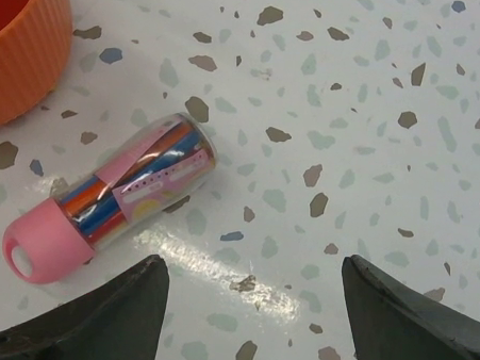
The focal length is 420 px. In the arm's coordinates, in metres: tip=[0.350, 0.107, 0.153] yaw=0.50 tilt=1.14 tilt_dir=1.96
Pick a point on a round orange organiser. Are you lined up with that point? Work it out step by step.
Round orange organiser: pixel (1, 5)
Spot straight below the gripper: (204, 289)
Offset right in the picture ≈ -0.122 m
Offset up in the picture ≈ 0.140 m
Picture right, in the arm's axes = (cos(yaw), sin(yaw)) = (cos(0.50), sin(0.50)) = (0.878, 0.479)
Picture up, in the arm's axes = (-sin(yaw), cos(yaw)) = (-0.479, 0.878)
Move = offset right × picture right + offset up × picture up = -0.122 × (0.878, 0.479) + 0.140 × (-0.479, 0.878) = (-0.174, 0.064) m
Goal = tip + move = (0.350, 0.107) + (-0.174, 0.064) = (0.176, 0.171) m
Distance to move = √((-0.174)² + 0.064²) = 0.185 m
Lined up (within 0.02 m)? 0.185 ≥ 0.02, so no
